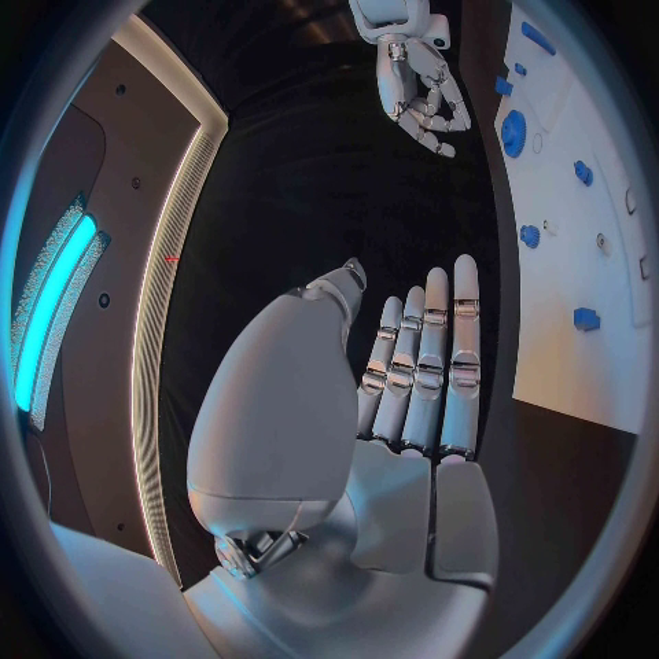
What's the depth of pixel (440, 192) in this frame, in cm? -> Roughly 57.1 centimeters
Which is farther away in this picture, pixel (199, 176) or pixel (262, 280)? -> Pixel (199, 176)
How far does pixel (176, 239) lie from the point of view of this shot, in cm? -> Roughly 100.4 centimeters
Give an estimate of the distance between pixel (262, 280) and pixel (199, 176). [cm] -> Roughly 113.7 centimeters
